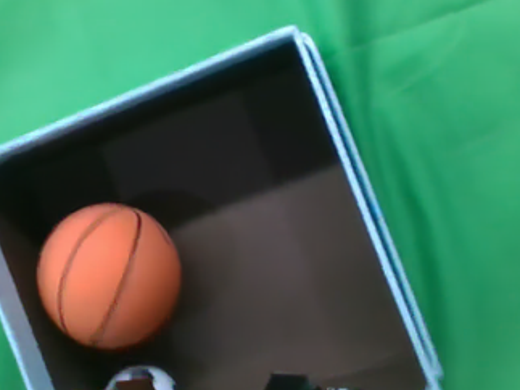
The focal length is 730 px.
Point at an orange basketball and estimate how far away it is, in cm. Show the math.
Pixel: (110, 260)
Edge pixels: (108, 203), (108, 348)
Apparent size = 348 - 203 = 145 px
Actual size ≈ 6.0 cm
Depth = focal length × actual size / apparent size = 730 × 6.0 / 145 = 30.2 cm
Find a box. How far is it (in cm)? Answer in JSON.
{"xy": [216, 147], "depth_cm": 34.0}
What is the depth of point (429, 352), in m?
0.289
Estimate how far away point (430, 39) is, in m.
0.332
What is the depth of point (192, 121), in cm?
34.1
